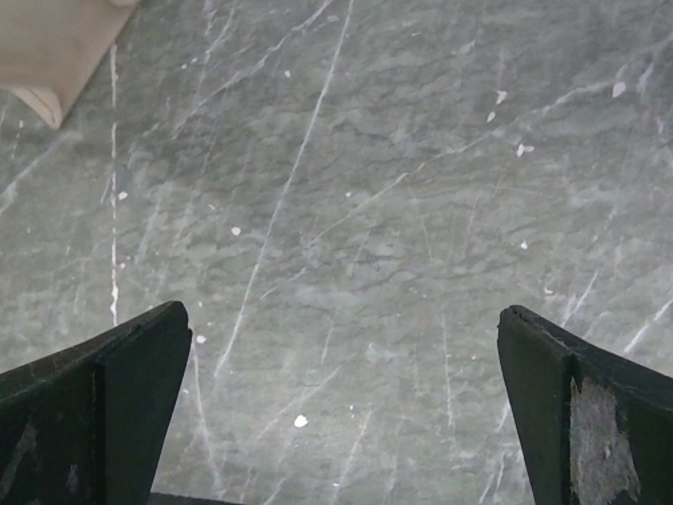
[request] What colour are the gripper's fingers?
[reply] Black or very dark grey.
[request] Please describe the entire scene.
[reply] A marbled surface with pale veins and scattered light specks fills most of the view. Two dark gripper fingers, one of them visibly worn, extend in from the lower left and lower right. Part of a smooth, pale beige object is visible in the upper left corner.
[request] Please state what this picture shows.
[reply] The picture shows a grey, marble-patterned surface viewed between two dark gripper fingers, with part of a pale object at one corner.
[request] Please report the distance between the lens and the point at (27, 13).
[reply] 42.2 cm
